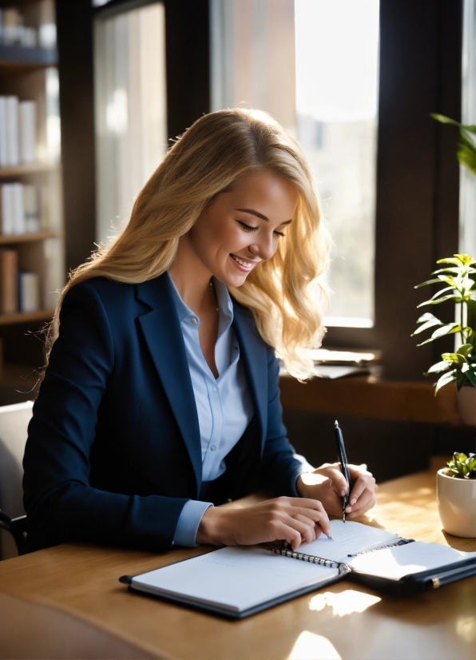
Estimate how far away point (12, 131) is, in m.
3.758
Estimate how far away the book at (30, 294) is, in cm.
385.5
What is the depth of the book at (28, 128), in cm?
379.5
